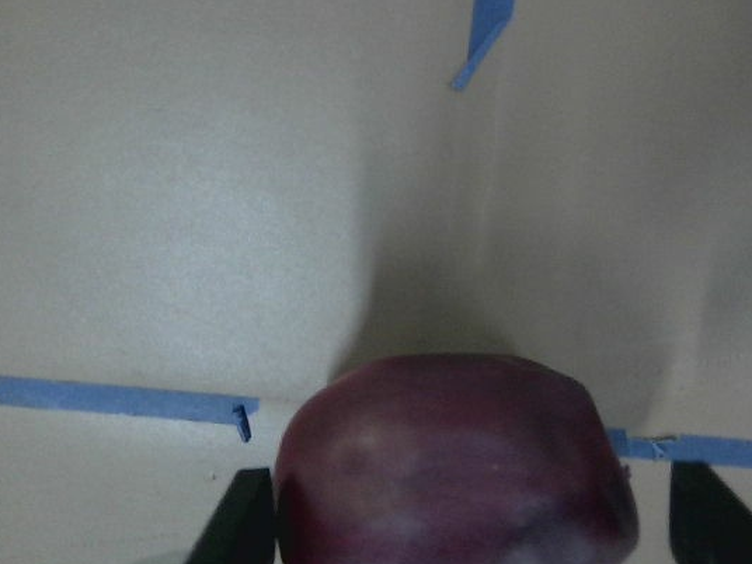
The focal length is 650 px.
> what depth is the maroon apple at
[A] 144 millimetres [B] 70 millimetres [C] 297 millimetres
[A]
> Find the left/right offset of the maroon apple relative to the tips of the gripper.
Left: 7 millimetres.
